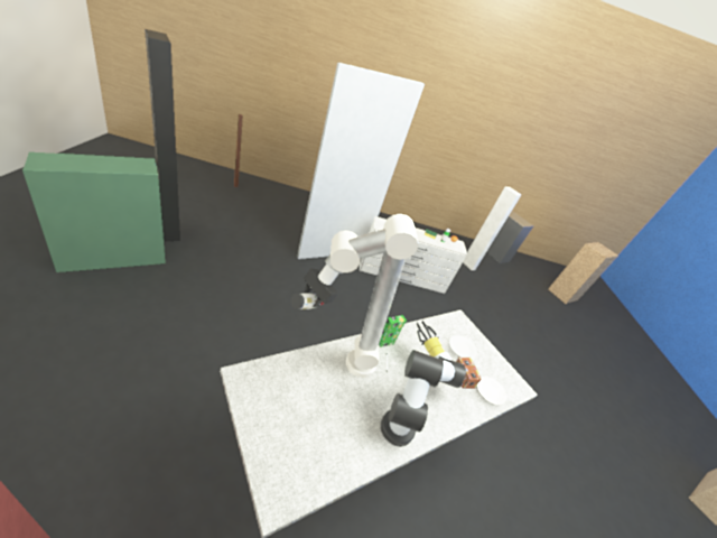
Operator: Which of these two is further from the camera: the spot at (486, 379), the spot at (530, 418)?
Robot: The spot at (530, 418).
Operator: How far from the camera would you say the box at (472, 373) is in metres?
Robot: 1.58 meters.
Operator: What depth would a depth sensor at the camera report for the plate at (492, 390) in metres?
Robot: 1.63 meters.
